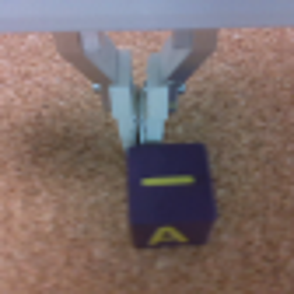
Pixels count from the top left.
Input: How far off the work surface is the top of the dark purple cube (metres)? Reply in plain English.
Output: It reaches 0.04 m.
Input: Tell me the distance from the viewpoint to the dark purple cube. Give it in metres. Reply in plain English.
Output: It's 0.15 m away.
